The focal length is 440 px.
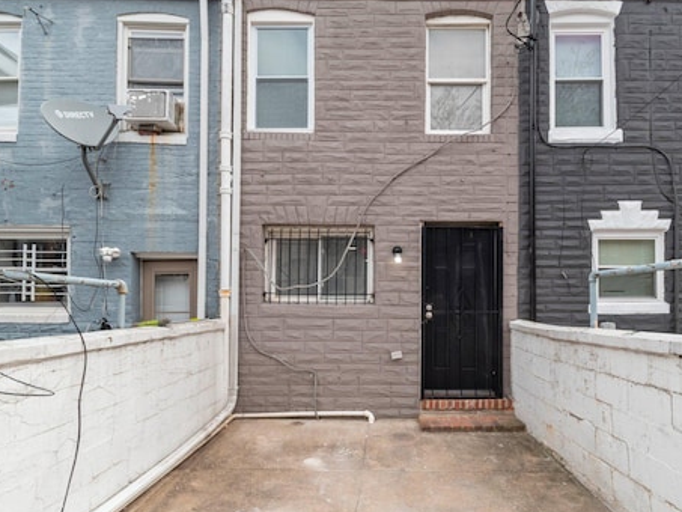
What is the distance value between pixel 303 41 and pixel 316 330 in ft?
11.8

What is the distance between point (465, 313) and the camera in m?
5.28

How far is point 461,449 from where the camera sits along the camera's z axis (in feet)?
13.5

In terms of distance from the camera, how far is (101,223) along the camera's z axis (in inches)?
216

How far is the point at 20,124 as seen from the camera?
5.59 meters

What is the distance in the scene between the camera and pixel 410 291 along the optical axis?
5155 millimetres

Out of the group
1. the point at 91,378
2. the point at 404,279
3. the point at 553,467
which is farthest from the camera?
the point at 404,279

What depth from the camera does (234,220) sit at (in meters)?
5.34

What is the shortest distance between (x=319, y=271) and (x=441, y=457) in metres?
2.50

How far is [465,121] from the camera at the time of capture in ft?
17.4

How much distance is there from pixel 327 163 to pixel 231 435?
126 inches

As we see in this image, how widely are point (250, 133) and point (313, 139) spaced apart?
779 millimetres

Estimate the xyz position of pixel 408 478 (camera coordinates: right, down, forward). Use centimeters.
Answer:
(57, 183, 359)

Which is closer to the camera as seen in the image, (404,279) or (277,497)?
(277,497)

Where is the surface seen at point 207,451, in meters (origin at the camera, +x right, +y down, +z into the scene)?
(-1.25, 1.85, 4.29)

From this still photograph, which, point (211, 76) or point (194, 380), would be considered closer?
point (194, 380)

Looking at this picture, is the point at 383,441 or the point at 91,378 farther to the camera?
the point at 383,441

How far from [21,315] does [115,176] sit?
1.94 metres

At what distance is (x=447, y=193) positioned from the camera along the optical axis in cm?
518

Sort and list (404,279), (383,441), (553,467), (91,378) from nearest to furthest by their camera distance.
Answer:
(91,378)
(553,467)
(383,441)
(404,279)

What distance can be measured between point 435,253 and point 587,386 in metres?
2.41

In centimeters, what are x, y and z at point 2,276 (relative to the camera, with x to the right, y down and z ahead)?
(-170, 10, 237)

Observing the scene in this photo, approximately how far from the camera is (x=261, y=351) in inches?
208
